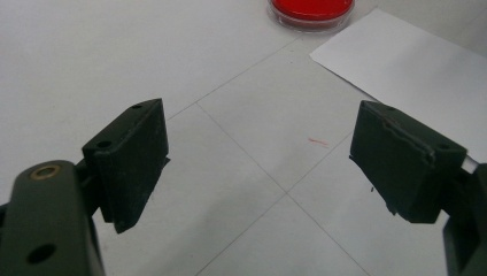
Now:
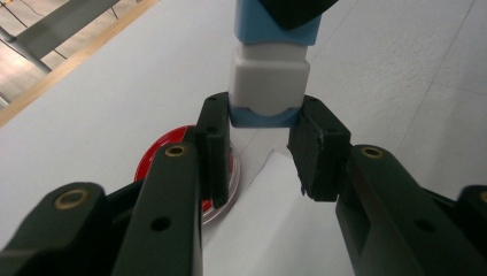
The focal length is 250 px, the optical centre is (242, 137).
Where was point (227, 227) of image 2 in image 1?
[342, 36]
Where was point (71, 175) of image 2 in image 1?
out of view
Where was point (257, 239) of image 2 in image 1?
[365, 45]
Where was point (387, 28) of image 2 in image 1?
out of view
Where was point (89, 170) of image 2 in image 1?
out of view
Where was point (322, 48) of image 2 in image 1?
out of view
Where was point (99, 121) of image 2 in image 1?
out of view
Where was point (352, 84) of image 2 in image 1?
out of view
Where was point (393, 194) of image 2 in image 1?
on the gripper
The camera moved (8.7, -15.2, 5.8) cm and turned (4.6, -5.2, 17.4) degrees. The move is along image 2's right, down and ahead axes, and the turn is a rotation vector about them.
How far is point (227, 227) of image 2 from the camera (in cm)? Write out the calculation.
In image 1: (342, 36)
Lens distortion: small
Corrected for the turn = (342, 36) rotated by (-4.6, 5.2, -17.4) degrees = (333, 27)
Shift in y = 27 - 227 = -200 px
Pixels from centre = 27 - 137 = -110 px
Depth = (focal length * move down - pixels from centre * move ahead) / shift = (250 * (-15.2) - (-110) * 5.8) / (-200) = (-3800 - (-638)) / (-200) = -3162 / (-200) = 15.8 cm
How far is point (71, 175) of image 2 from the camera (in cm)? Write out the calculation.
In image 1: out of view, so can't triangulate
Depth by eye ≈ 22.1 cm
